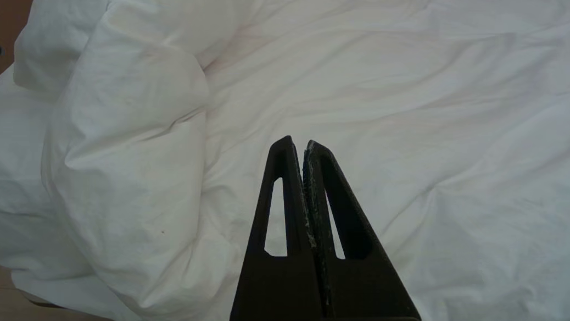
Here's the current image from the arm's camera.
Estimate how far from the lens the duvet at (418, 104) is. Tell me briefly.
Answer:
Approximately 46.1cm.
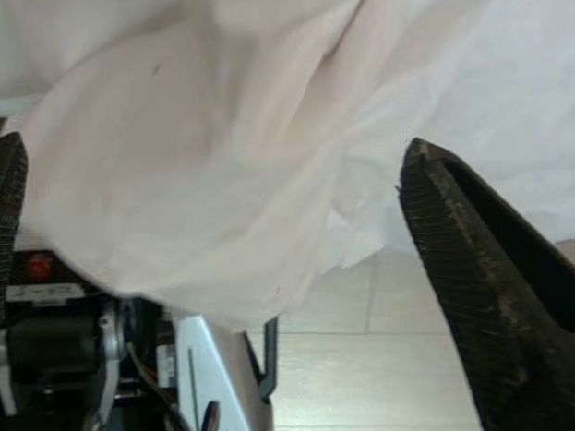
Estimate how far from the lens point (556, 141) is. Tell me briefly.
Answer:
Approximately 36.0cm.
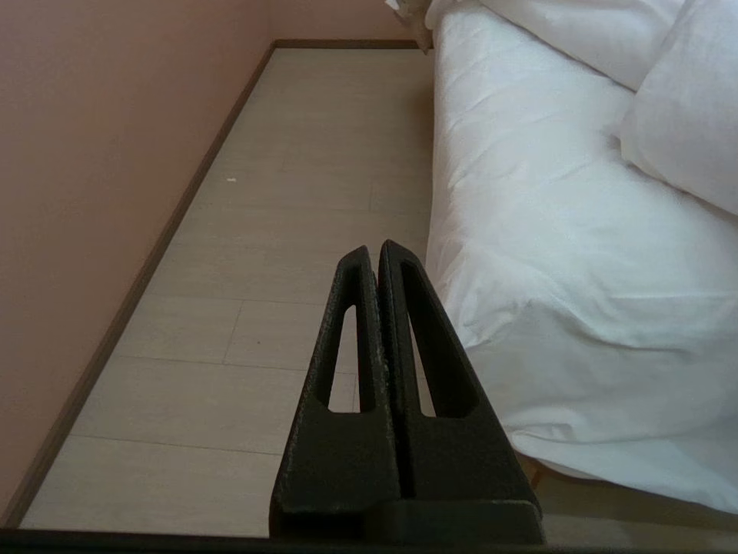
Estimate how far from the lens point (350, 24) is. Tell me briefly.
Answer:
Approximately 253.2cm.
